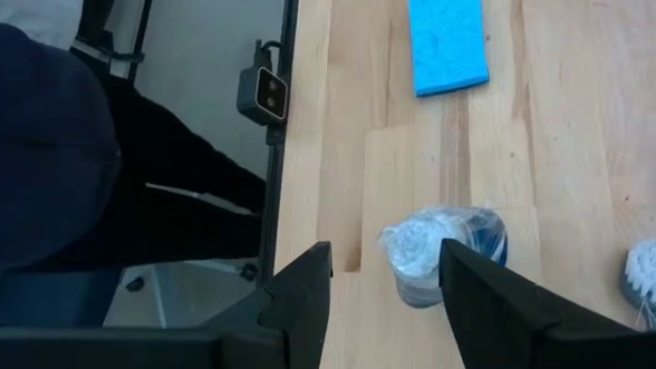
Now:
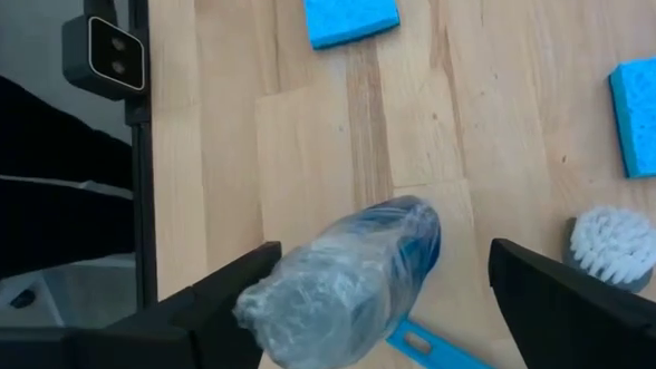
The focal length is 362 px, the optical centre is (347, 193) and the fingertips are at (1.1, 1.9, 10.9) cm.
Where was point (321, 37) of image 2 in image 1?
[424, 88]
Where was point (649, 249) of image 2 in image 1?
out of view
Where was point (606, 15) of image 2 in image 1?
out of view
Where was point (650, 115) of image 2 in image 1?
out of view
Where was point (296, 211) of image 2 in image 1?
[389, 222]
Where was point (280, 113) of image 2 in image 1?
[385, 143]
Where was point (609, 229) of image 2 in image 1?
out of view
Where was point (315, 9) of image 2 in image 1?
[421, 66]
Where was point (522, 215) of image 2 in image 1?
[585, 243]
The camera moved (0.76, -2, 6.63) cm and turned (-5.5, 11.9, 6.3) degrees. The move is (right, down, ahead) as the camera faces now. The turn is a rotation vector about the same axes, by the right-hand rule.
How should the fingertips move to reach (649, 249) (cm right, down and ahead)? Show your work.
Same point in image 1: out of view, so can't triangulate
Depth by eye ≈ 17.0 cm
Right of the camera ≈ 14.4 cm
Down from the camera ≈ 2.7 cm
From the fingertips = (right, down, depth) - fingertips = (14.4, 2.7, 17.0) - (1.1, 1.9, 10.9) = (13.3, 0.8, 6.1) cm
Is that point where the fingertips would close? no
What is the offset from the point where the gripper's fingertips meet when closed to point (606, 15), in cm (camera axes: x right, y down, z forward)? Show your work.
Same point in image 1: out of view, so can't triangulate
Depth by eye ≈ 21.5 cm
Right of the camera ≈ 15.6 cm
Down from the camera ≈ -10.8 cm
From the fingertips = (right, down, depth) - fingertips = (15.6, -10.8, 21.5) - (1.1, 1.9, 10.9) = (14.5, -12.7, 10.6) cm
Is that point where the fingertips would close? no
